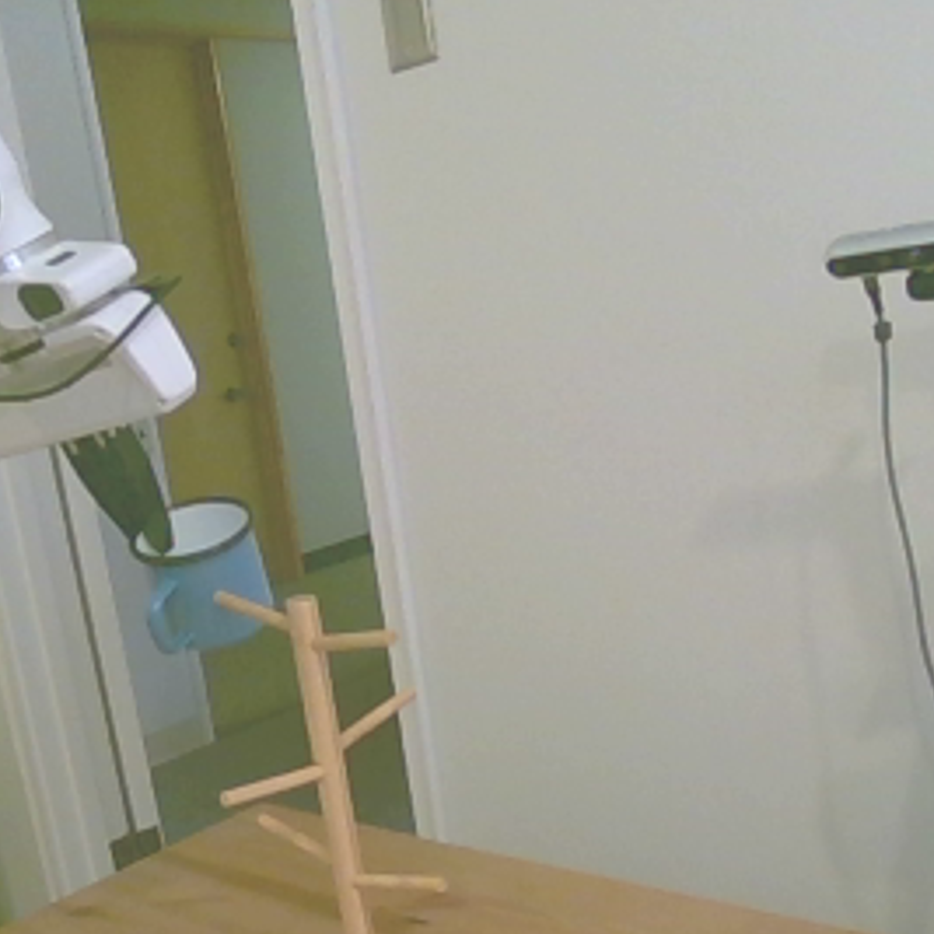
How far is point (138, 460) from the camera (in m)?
0.952
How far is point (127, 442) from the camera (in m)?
0.943
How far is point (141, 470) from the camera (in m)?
0.956
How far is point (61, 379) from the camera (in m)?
0.906
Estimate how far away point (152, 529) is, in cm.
96.8
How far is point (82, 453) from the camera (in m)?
0.949
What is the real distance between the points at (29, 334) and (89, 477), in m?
0.113
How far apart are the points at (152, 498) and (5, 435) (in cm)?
11.1
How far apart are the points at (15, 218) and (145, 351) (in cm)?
11.6
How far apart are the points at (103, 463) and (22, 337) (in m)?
0.100
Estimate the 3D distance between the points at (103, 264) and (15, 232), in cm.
5.9
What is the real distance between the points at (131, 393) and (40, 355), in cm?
7.2
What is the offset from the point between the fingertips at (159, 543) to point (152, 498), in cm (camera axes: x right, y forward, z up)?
0.0, -2.1, 3.0
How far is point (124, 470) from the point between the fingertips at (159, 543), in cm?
6.7
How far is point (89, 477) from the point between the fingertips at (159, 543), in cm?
6.7
